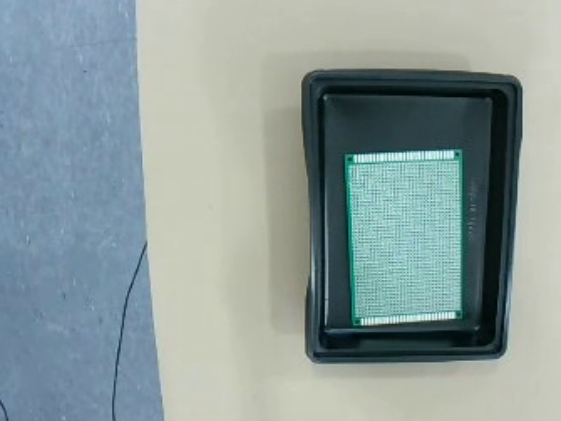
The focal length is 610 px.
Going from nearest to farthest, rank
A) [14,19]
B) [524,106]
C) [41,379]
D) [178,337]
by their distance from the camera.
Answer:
1. [524,106]
2. [178,337]
3. [14,19]
4. [41,379]

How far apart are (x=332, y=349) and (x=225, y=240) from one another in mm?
104

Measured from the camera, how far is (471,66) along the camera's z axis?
0.390 m

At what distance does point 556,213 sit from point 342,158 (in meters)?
0.160

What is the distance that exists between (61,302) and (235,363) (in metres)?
1.011

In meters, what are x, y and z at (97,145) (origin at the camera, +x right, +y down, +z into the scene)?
(-0.389, -0.146, 1.253)

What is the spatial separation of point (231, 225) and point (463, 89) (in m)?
0.177

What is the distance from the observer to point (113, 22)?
121.0 cm

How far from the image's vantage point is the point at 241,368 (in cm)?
42.4

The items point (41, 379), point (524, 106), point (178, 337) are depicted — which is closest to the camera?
point (524, 106)

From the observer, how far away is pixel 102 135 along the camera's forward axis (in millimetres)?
1249

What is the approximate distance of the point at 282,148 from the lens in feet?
1.316

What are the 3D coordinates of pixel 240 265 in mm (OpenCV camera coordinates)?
(-28, 38, 413)

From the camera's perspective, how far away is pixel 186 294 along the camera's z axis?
16.41 inches

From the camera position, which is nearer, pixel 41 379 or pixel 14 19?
pixel 14 19

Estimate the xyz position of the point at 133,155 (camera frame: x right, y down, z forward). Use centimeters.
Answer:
(-31.1, -12.2, 125.4)

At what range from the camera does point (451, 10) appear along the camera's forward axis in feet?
1.265

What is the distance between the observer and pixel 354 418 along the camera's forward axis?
0.428 meters

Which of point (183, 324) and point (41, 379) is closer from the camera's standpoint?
point (183, 324)

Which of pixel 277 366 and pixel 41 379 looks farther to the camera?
pixel 41 379

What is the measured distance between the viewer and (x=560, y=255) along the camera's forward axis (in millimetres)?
407

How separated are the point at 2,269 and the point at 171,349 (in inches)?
41.41

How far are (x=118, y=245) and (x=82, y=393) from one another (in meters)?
0.382
